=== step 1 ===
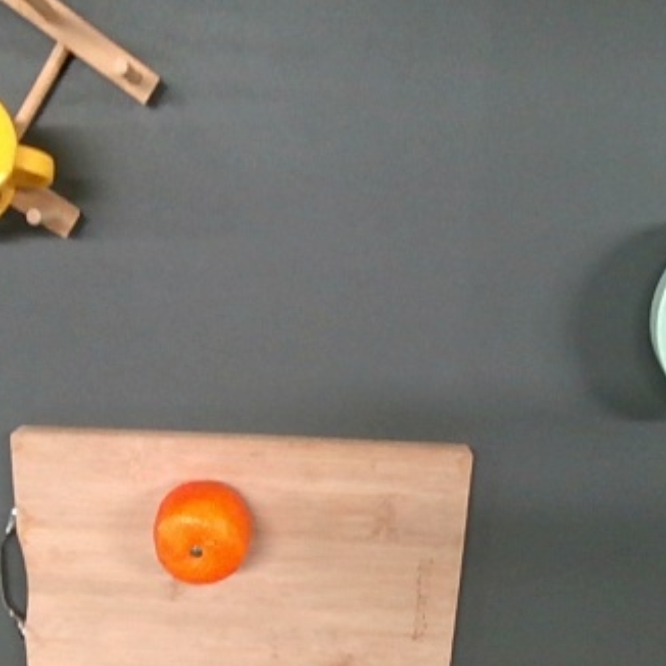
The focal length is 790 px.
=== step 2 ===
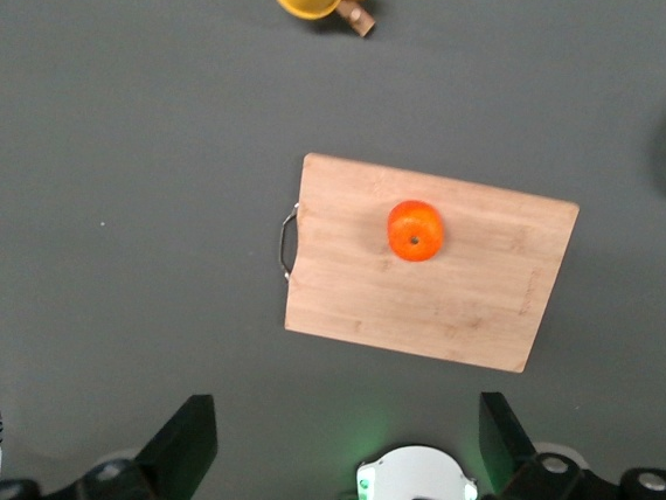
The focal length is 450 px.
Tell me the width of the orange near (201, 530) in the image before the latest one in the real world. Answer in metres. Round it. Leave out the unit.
0.07
